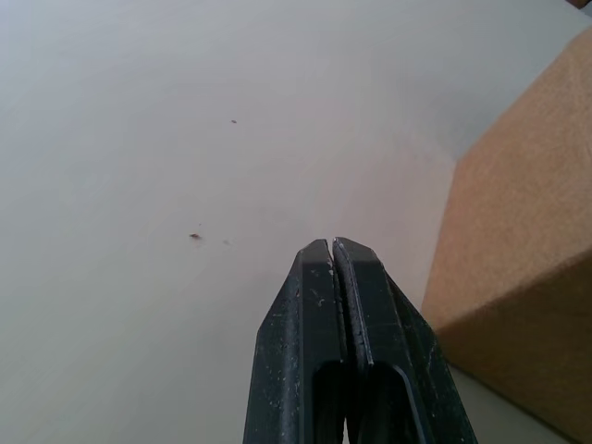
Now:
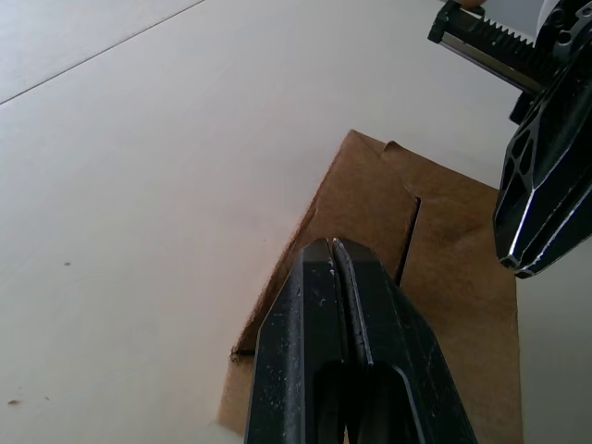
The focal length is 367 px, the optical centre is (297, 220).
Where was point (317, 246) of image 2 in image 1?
on the gripper
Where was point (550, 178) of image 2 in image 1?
out of view
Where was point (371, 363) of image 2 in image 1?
on the gripper
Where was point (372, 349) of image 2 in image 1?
on the gripper
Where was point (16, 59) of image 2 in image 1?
out of view
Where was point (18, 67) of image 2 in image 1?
out of view
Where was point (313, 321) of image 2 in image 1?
on the gripper
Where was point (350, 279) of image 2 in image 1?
on the gripper
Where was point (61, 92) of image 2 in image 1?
out of view
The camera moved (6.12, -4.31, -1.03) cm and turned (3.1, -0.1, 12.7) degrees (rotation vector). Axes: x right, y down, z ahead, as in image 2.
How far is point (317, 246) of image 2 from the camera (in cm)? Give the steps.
In image 1: it moves with the camera, so can't triangulate
Depth by eye: about 8.7 cm
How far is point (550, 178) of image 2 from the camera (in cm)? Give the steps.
In image 1: out of view, so can't triangulate
Depth by eye: about 8.2 cm
